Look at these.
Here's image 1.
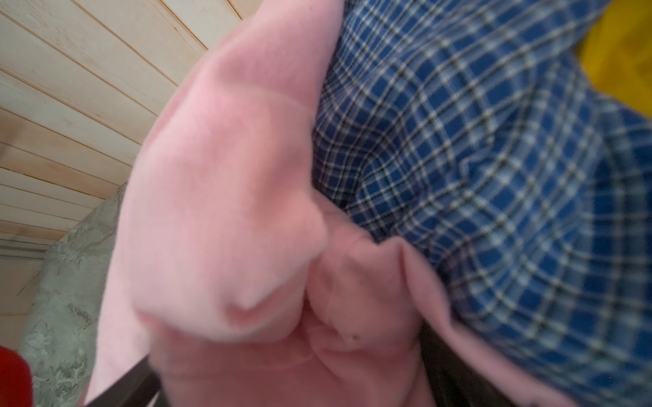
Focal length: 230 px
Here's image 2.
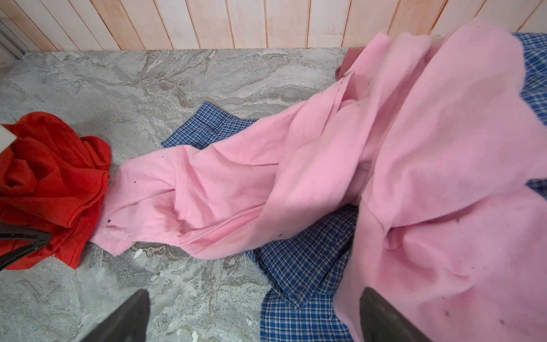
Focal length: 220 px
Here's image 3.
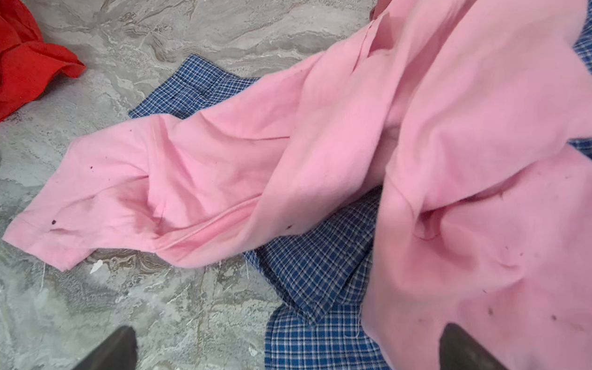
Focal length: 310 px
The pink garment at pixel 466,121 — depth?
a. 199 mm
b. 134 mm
b
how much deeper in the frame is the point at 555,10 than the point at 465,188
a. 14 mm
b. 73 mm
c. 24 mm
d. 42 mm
c
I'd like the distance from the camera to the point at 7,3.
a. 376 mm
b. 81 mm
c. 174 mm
a
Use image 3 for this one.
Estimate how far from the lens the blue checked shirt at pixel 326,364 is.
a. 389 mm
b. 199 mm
b
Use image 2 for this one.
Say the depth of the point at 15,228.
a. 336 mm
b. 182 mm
b
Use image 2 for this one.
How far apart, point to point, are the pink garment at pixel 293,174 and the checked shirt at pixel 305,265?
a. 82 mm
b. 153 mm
a
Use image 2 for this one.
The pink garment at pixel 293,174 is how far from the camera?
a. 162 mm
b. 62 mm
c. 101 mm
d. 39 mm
a
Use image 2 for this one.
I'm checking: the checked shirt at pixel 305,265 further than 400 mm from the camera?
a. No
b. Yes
a
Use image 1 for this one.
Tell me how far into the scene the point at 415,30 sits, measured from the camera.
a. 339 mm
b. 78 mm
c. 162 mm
b
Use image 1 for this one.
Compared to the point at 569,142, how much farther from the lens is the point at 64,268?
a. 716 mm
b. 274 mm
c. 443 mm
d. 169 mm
c
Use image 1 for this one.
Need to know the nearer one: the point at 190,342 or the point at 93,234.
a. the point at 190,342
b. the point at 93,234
a
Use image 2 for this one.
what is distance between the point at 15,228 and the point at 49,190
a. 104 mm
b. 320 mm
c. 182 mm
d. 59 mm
d
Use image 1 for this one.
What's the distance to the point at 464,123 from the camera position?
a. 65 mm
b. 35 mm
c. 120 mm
a
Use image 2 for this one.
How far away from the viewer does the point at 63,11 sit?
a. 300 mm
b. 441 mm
b
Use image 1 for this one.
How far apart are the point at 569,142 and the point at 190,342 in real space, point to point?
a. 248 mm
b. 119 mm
b
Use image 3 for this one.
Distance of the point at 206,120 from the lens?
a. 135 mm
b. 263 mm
b
